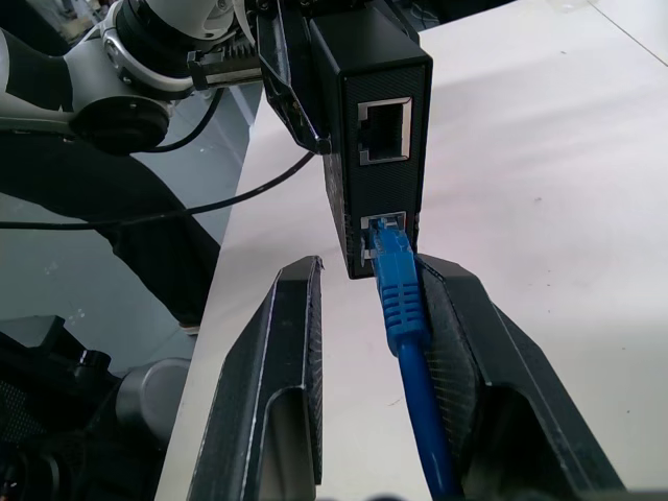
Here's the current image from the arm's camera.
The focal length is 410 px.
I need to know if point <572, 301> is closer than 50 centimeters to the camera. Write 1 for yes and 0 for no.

1

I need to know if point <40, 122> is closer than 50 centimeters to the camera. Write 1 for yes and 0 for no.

1

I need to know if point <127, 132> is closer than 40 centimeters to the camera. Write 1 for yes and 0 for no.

1

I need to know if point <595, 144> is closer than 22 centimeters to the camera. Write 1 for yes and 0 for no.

0

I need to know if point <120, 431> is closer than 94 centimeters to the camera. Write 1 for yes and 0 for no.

1

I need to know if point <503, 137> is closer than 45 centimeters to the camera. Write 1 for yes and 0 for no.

1

